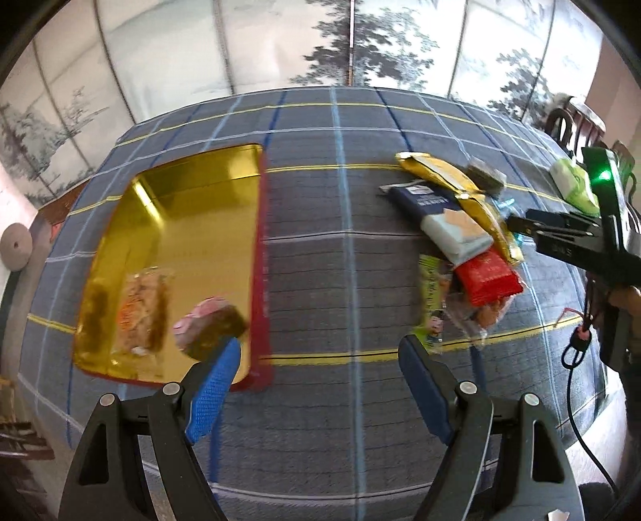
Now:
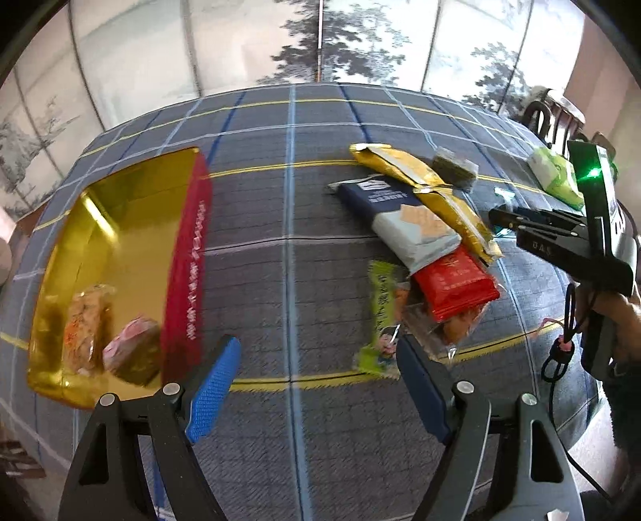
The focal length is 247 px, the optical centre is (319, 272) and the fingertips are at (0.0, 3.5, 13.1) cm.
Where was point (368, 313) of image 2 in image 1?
[418, 298]
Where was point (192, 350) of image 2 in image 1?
[266, 327]
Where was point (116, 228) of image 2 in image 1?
[165, 216]
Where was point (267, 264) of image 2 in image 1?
[329, 254]
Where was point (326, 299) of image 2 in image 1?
[383, 286]
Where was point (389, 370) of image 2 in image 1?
[435, 347]
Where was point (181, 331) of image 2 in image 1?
[259, 309]
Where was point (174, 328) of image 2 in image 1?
[256, 305]
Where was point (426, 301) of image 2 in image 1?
[465, 291]
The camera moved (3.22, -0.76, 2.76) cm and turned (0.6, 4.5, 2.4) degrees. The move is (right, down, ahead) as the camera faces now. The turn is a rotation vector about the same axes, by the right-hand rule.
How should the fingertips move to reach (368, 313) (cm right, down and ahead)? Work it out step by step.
In image 1: (418, 298)
Lens distortion: too large to triangulate
Depth by eye ~ 17.2 cm
Right of the camera = (x - centre x) * depth / focal length = (368 - 319) * 17.2 / 247 = 3.4 cm
Down from the camera = (y - centre y) * depth / focal length = (313 - 272) * 17.2 / 247 = 2.9 cm
From the fingertips = (right, down, depth) - fingertips = (3.4, 2.9, 17.2) - (0.0, 3.5, 13.1) = (3.4, -0.6, 4.1) cm
Between the fingers? no
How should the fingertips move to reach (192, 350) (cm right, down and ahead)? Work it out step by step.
In image 1: (266, 327)
Lens distortion: too large to triangulate
Depth by eye ~ 13.7 cm
Right of the camera ~ -8.1 cm
Down from the camera ~ 4.9 cm
From the fingertips = (right, down, depth) - fingertips = (-8.1, 4.9, 13.7) - (0.0, 3.5, 13.1) = (-8.1, 1.4, 0.6) cm
Between the fingers? no
